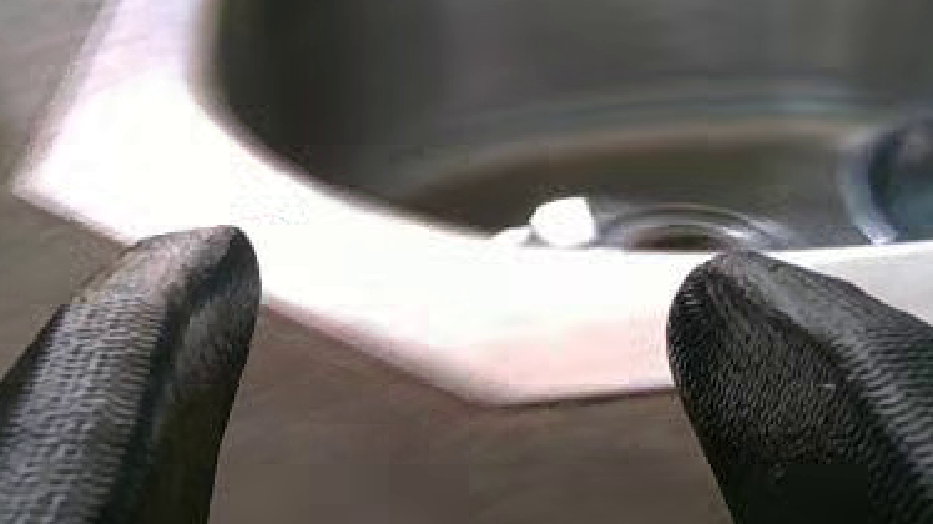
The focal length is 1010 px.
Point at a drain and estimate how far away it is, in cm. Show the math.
Position in the image: (570, 223)
Edges: (530, 221), (787, 230)
Size in the image = √((787 − 530)² + (230 − 221)²) = 257 px
Real size ≈ 13.4 cm
Distance = focal length × real size / size in the image = 1010 × 13.4 / 257 = 52.7 cm
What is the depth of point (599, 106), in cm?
59.2
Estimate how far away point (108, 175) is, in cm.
18.2
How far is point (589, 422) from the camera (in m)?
0.117
